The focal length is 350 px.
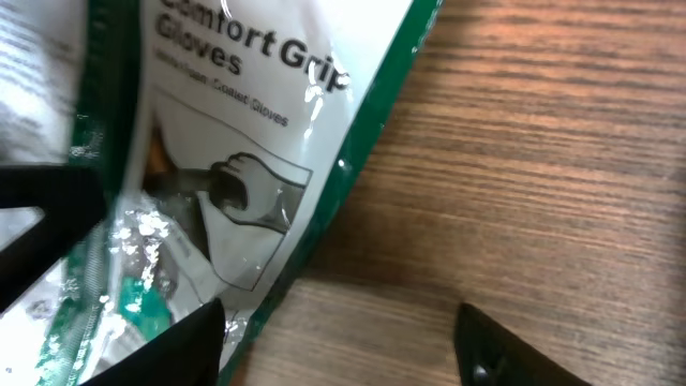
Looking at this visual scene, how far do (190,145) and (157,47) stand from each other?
26mm

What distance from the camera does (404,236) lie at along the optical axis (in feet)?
0.315

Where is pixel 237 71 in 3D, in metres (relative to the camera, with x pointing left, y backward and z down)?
(0.026, -0.087, -0.030)

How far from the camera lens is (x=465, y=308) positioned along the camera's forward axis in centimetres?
8.9

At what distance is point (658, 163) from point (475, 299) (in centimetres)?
5.2

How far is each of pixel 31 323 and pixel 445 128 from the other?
16.2cm

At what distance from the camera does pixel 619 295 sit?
8.4 centimetres

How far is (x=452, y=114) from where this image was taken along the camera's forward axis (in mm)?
85

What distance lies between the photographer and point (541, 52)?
0.253 ft

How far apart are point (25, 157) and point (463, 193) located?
0.451 feet

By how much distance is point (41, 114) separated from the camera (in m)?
0.107

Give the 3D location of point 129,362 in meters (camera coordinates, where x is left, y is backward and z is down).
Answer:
(0.037, -0.061, 0.030)

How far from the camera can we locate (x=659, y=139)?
75 mm

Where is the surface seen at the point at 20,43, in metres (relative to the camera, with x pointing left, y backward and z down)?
(0.093, -0.101, -0.044)

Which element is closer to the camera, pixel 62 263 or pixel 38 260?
pixel 38 260

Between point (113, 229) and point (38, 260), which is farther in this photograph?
point (113, 229)

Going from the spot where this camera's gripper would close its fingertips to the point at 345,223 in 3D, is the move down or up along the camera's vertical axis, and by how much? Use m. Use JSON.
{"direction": "up", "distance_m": 0.026}

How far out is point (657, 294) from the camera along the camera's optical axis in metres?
0.082

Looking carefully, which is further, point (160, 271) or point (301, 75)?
point (160, 271)

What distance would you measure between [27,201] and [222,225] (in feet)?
0.152

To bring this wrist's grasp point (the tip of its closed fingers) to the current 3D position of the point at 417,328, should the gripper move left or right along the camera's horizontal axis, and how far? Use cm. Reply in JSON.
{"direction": "right", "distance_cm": 2.3}

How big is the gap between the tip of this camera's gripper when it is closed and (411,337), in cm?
2.4

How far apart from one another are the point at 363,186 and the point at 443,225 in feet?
0.078

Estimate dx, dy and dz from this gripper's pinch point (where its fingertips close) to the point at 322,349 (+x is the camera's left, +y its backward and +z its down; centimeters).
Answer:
(0.6, -1.8, 1.6)

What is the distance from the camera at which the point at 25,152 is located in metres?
0.112
